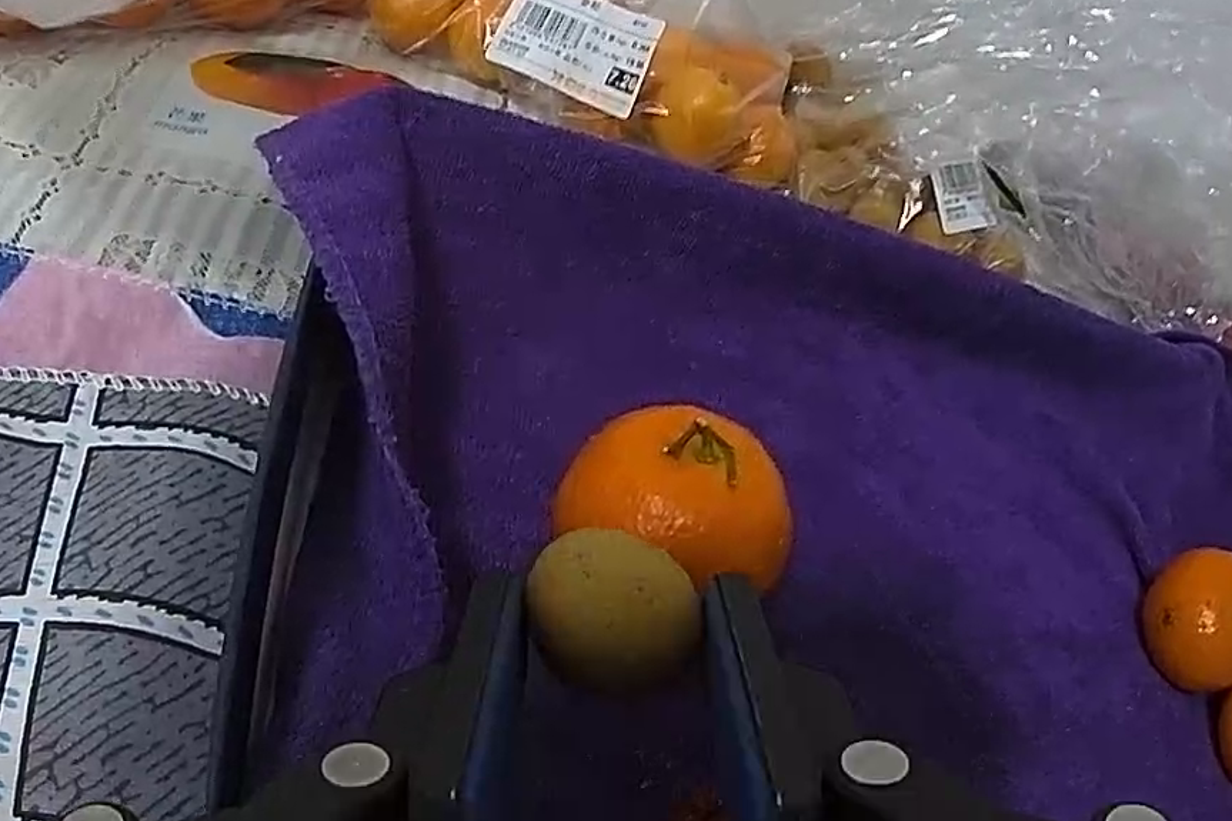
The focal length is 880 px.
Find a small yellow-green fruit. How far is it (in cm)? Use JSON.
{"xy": [613, 604], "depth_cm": 11.1}
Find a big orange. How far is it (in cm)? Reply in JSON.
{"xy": [677, 476], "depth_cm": 14.6}
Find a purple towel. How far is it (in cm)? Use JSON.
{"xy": [994, 463], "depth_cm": 24.6}
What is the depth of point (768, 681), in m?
0.092
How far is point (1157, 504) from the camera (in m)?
0.256
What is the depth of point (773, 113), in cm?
31.3
